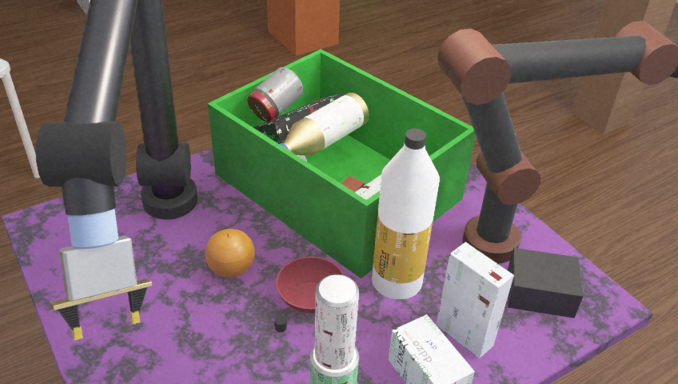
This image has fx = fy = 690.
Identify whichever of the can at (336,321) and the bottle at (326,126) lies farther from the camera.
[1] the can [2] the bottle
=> [2]
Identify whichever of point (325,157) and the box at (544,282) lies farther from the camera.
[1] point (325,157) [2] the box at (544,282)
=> [1]
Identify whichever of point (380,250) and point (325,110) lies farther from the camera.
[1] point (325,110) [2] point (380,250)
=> [1]
